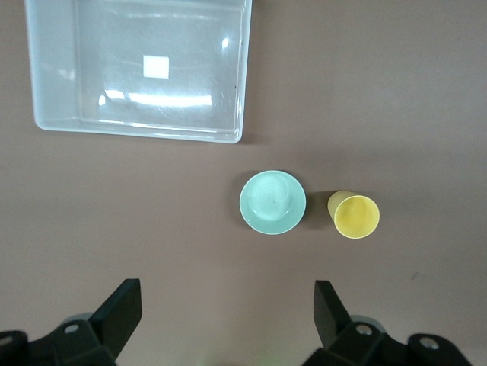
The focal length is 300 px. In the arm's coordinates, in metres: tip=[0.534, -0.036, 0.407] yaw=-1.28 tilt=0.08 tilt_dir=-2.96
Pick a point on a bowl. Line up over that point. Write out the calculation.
Bowl: pixel (272, 203)
Spot straight below the gripper: (242, 182)
Gap right in the image ≈ 0.057 m
Gap up in the image ≈ -0.040 m
Image right, in the arm's axes = (cos(yaw), sin(yaw)) = (cos(-1.28), sin(-1.28)) = (0.287, -0.958)
Image up, in the arm's axes = (-sin(yaw), cos(yaw)) = (0.958, 0.287)
Move = gap right * image right + gap up * image up = 0.057 * (0.287, -0.958) + (-0.040) * (0.958, 0.287) = (-0.022, -0.066) m
Goal = tip + move = (0.534, -0.036) + (-0.022, -0.066) = (0.512, -0.102) m
Distance to move = sqrt((-0.022)^2 + (-0.066)^2) = 0.070 m
Already lined up (within 0.02 m)? 0.070 >= 0.02, so no
